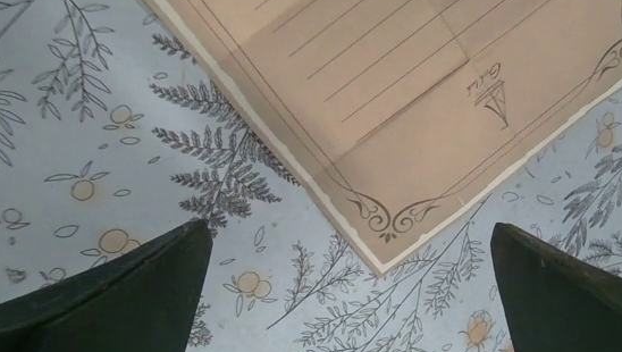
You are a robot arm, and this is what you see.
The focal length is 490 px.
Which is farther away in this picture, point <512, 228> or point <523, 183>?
point <523, 183>
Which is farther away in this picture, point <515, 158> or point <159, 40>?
point <515, 158>
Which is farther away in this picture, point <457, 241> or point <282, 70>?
point <457, 241>
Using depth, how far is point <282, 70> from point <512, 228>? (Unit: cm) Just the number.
12.3
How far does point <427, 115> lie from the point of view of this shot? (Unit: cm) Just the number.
23.0
